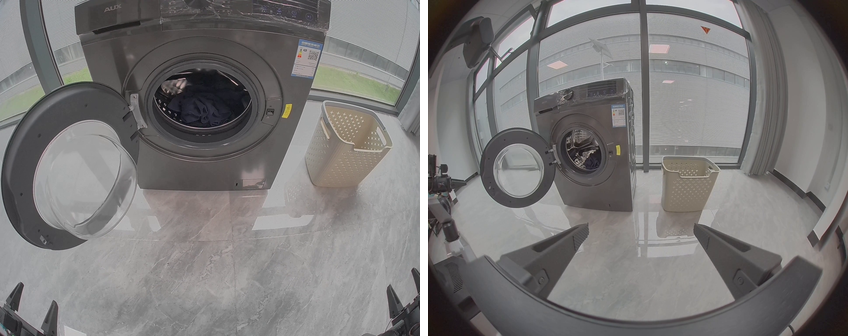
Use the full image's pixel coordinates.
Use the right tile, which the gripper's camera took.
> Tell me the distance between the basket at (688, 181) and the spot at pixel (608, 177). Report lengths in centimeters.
48.8 cm
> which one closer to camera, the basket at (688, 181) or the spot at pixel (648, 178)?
the basket at (688, 181)
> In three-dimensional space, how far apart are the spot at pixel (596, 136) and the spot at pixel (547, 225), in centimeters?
74.8 cm
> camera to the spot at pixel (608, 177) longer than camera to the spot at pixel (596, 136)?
yes
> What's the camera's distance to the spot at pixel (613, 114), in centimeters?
51.0 cm
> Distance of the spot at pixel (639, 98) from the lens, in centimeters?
111.6 cm
